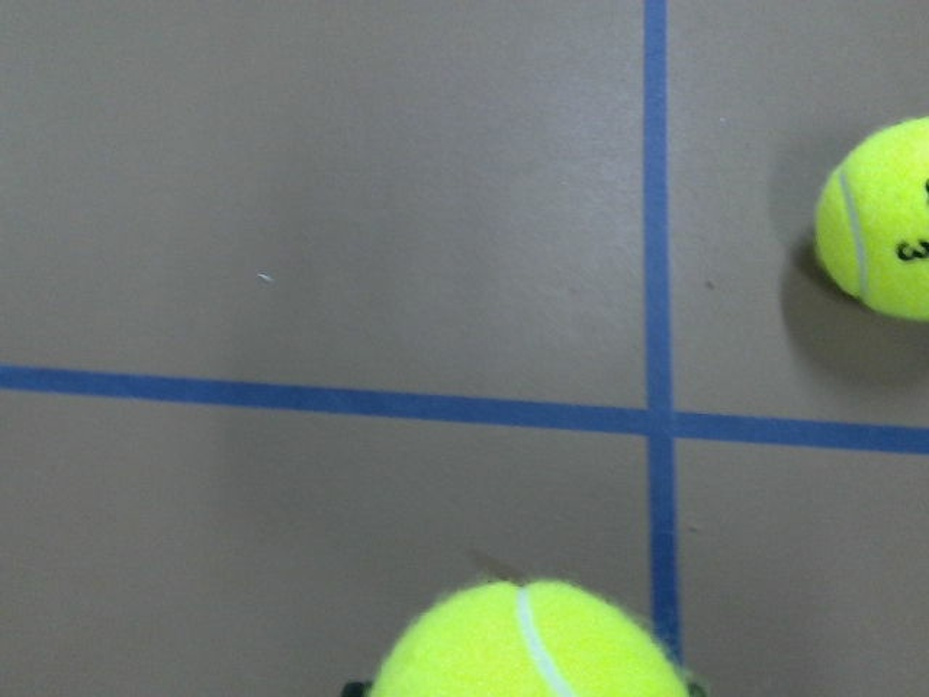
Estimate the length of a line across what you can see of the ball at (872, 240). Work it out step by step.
Real size ≈ 6.1 cm
Endpoints: (872, 135), (872, 307)
Size in the image = 307 - 135 = 172 px
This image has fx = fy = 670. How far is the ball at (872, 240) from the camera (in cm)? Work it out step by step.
Depth = focal length * real size / size in the image = 670 * 6.1 / 172 = 23.8 cm
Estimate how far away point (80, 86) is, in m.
0.313
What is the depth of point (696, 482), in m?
0.250
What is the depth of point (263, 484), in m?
0.258
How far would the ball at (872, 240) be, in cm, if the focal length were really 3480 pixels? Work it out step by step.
Depth = focal length * real size / size in the image = 3480 * 6.1 / 172 = 123.4 cm
